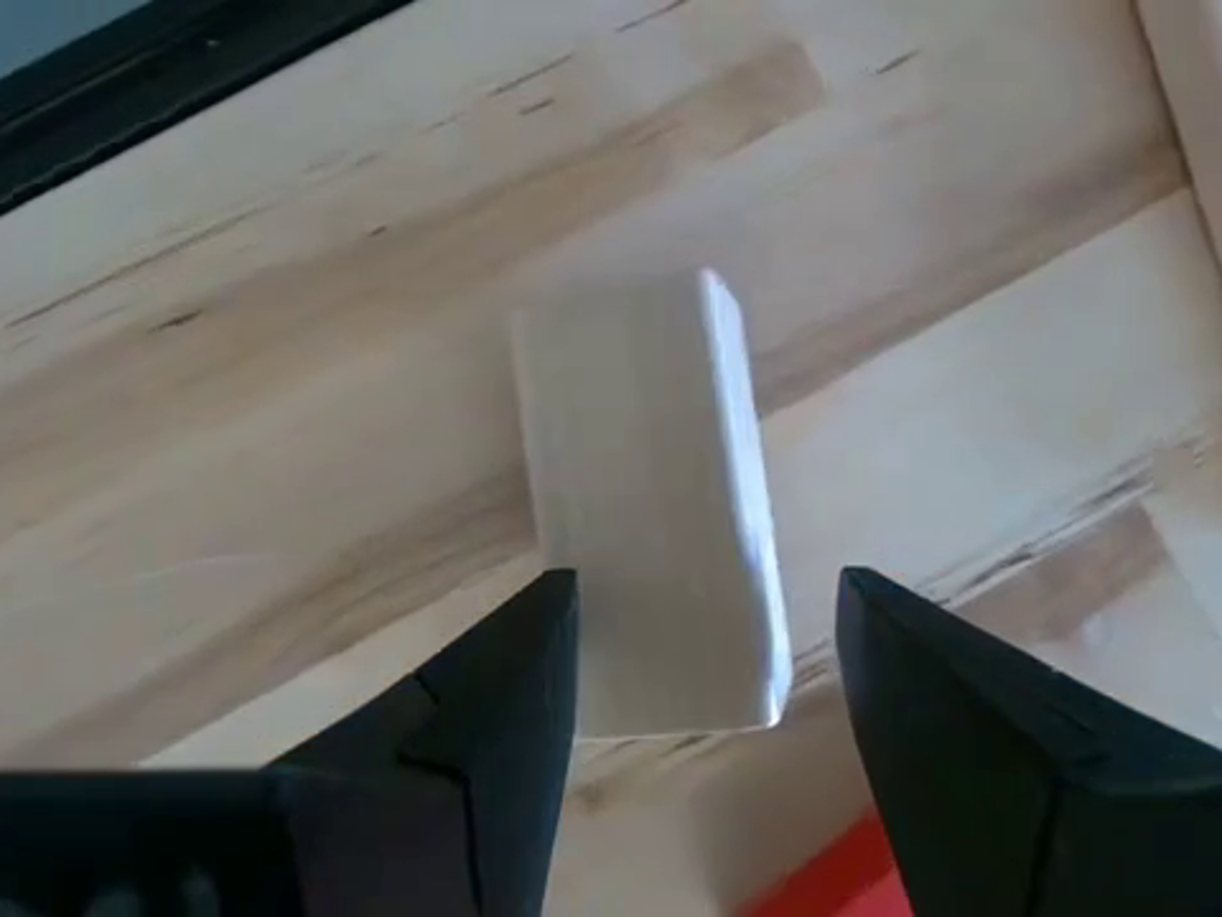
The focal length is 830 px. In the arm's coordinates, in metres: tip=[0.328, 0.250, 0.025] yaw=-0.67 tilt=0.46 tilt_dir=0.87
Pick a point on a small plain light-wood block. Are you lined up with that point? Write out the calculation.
Small plain light-wood block: at (650, 497)
Spot straight below the gripper: (716, 597)
Error right in the picture ≈ -0.009 m
Error up in the picture ≈ 0.015 m
Picture right, in the arm's axes = (cos(yaw), sin(yaw)) = (cos(-0.67), sin(-0.67)) = (0.784, -0.621)
Picture up, in the arm's axes = (-sin(yaw), cos(yaw)) = (0.621, 0.784)
Move = error right × picture right + error up × picture up = -0.009 × (0.784, -0.621) + 0.015 × (0.621, 0.784) = (0.002, 0.017) m
New position = tip + move = (0.328, 0.250) + (0.002, 0.017) = (0.330, 0.267) m
Distance to move = √(0.002² + 0.017²) = 0.017 m
Lined up (within 0.02 m)? 0.017 < 0.02, so yes
